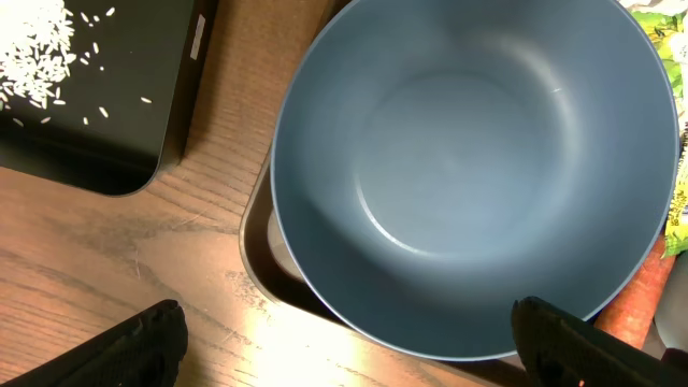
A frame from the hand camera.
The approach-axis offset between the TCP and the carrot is 8.9 centimetres.
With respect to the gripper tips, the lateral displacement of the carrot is 17.5 centimetres right.
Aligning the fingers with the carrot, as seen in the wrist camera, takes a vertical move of 9.3 centimetres down.
